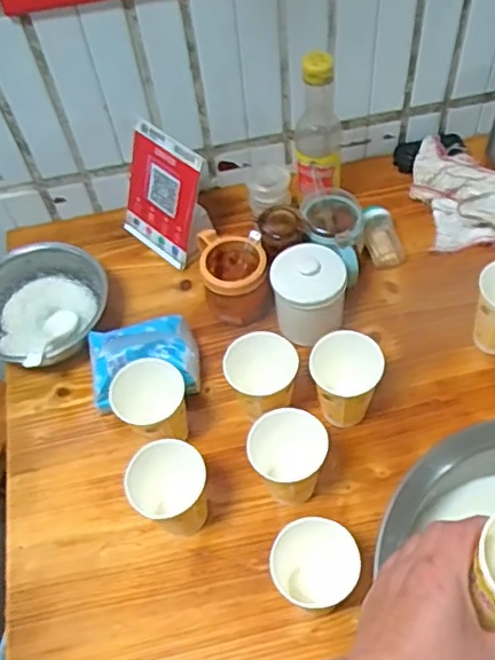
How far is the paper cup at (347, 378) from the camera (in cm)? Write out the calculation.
Endpoints: (347, 329), (347, 427)
Actual size ≈ 10.9 cm
Size in pixels = 427 - 329 = 98 px
Focal length ≈ 660 px
Depth = focal length × actual size / size in pixels = 660 × 10.9 / 98 = 73.4 cm
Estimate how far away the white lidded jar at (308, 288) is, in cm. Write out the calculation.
Endpoints: (308, 242), (308, 347)
Actual size ≈ 12.7 cm
Size in pixels = 347 - 242 = 105 px
Depth = focal length × actual size / size in pixels = 660 × 12.7 / 105 = 79.8 cm
